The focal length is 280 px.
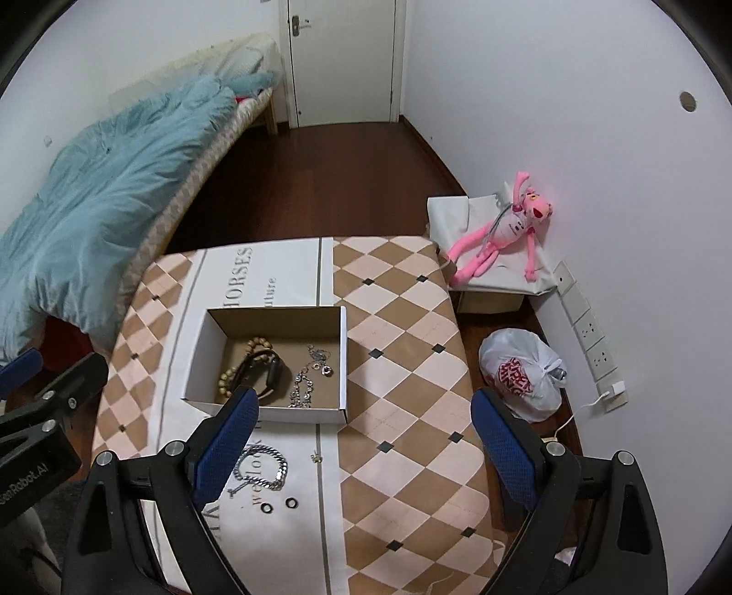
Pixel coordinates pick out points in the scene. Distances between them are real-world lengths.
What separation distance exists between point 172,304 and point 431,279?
43.5 cm

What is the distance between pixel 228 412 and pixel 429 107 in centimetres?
191.3

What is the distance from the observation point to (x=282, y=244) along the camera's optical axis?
1.566 feet

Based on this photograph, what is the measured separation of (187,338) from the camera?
0.37 meters

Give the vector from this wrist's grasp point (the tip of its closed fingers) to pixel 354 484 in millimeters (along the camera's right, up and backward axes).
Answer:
(-12, -153, -139)

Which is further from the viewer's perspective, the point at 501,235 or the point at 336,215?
the point at 336,215

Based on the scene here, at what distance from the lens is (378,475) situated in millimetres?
274

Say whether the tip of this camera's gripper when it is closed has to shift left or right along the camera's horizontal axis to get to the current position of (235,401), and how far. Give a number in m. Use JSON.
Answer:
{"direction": "left", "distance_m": 0.049}

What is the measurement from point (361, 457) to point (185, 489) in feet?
0.87

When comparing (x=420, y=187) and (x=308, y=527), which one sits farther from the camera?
(x=420, y=187)

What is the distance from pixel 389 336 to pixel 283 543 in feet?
0.97

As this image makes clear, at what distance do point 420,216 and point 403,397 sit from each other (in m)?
1.09

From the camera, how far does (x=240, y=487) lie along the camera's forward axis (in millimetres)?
257

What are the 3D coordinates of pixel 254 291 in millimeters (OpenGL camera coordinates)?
(-171, 31, -417)

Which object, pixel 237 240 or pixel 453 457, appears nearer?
pixel 453 457

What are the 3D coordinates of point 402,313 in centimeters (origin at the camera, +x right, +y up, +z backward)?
(5.5, -0.3, -39.6)

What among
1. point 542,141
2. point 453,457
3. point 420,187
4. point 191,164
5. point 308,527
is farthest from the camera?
point 420,187

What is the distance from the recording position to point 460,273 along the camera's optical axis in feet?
2.38

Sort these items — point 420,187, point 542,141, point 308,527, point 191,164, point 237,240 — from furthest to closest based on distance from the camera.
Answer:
point 420,187 > point 237,240 > point 191,164 > point 542,141 > point 308,527

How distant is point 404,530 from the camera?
9.30 inches

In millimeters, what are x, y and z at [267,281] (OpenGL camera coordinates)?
(-152, 47, -428)

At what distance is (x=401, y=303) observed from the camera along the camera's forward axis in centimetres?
40.6

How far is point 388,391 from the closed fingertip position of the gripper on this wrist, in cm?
21.3

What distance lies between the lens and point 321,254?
46.2 cm

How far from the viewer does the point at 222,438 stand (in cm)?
7.7

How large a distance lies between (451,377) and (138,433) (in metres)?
0.44

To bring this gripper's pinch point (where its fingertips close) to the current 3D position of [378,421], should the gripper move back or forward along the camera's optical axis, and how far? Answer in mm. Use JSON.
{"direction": "forward", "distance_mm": 181}
